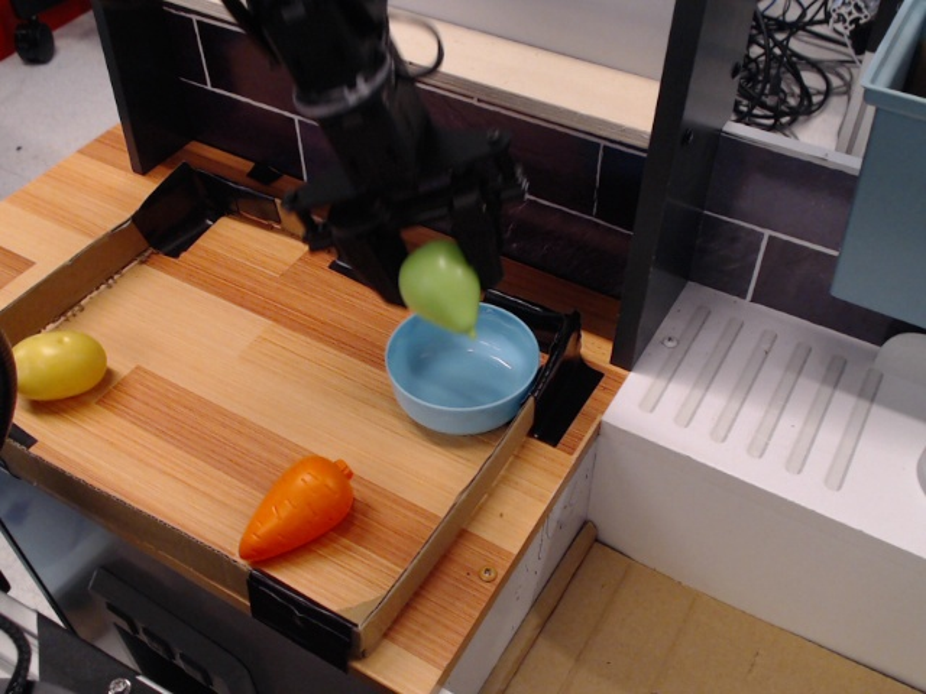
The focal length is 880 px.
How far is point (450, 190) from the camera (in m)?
0.370
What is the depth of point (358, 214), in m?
0.383
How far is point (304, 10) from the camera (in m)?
0.302
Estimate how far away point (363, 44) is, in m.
0.320
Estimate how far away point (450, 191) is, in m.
0.369
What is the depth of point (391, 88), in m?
0.340
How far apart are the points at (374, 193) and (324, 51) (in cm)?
6.2
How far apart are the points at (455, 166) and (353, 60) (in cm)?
5.8
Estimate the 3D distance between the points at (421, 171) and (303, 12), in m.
0.078
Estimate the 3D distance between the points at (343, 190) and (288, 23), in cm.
7.7
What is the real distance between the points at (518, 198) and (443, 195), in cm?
3.2
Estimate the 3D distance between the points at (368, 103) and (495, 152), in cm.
5.5
